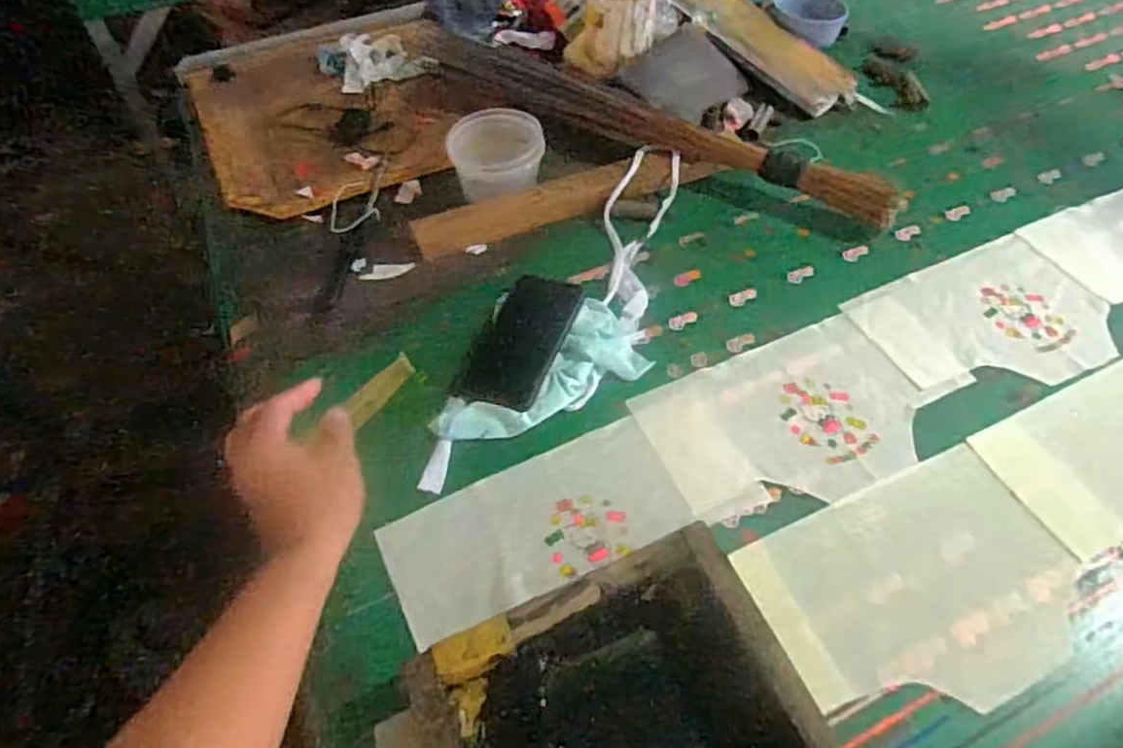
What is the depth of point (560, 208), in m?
0.848
